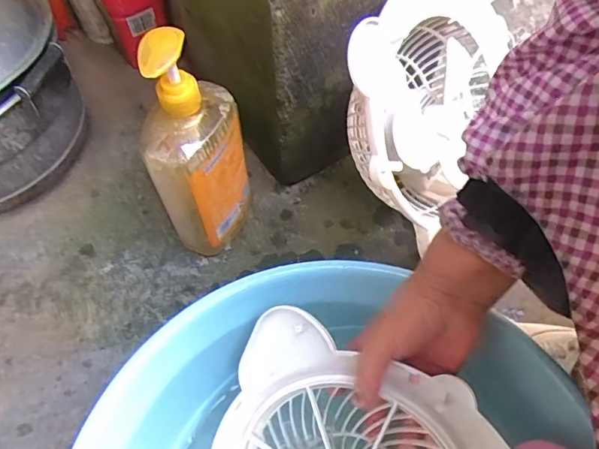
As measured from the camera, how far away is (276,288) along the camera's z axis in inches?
16.75

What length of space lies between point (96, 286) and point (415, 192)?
402 millimetres

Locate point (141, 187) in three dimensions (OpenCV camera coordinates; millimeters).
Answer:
(-212, -50, 657)

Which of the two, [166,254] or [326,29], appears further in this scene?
[166,254]

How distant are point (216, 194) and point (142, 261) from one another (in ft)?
0.513

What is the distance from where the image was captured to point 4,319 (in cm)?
56.0

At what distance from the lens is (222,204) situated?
53.2 centimetres

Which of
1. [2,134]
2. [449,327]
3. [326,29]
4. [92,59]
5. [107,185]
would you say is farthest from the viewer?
[92,59]

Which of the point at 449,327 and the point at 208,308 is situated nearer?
the point at 449,327

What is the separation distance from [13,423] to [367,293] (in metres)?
0.386

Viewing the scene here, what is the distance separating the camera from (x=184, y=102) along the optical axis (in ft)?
1.402

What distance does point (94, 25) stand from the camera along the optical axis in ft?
2.524

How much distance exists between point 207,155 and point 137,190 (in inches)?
9.37

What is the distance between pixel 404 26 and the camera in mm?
457

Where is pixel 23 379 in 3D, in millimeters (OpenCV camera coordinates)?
(-297, 167, 526)

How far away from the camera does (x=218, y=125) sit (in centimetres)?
46.0

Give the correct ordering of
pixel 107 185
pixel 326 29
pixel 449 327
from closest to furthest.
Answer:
1. pixel 449 327
2. pixel 326 29
3. pixel 107 185

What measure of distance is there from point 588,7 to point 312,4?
0.774 ft

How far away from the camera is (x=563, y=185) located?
0.268 meters

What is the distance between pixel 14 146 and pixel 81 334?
22.1cm

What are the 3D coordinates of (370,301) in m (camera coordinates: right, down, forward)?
(0.064, 0.070, 0.442)

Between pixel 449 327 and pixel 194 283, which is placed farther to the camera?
pixel 194 283

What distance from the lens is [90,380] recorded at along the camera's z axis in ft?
1.711
